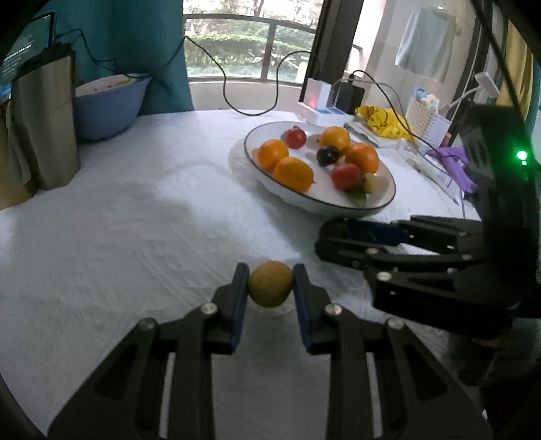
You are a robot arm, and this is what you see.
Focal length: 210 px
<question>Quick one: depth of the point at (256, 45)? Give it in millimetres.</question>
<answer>It's roughly 1375 mm from the lens.</answer>
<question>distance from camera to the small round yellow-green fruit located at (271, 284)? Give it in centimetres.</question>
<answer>Its depth is about 10.3 cm.</answer>
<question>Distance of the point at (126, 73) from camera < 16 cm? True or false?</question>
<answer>False.</answer>
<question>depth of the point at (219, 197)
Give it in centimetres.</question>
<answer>18.6 cm from the camera.</answer>
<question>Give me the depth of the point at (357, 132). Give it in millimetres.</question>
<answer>About 374 mm.</answer>
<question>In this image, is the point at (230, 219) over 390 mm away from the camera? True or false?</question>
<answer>False.</answer>
